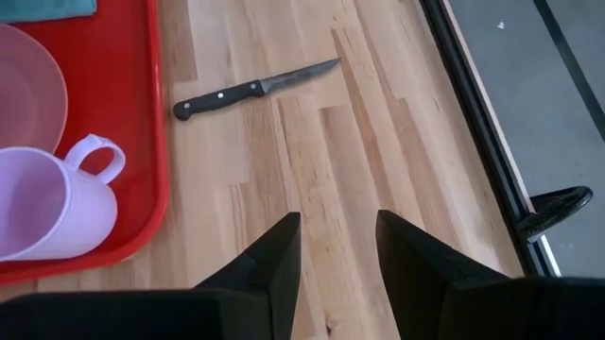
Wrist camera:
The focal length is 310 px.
Judged from the camera's view, is the sentence 'the mug is not on the gripper's right' true or false?
=> true
Could a small rightward step, from the camera's view, help line the gripper up with the mug?
=> no
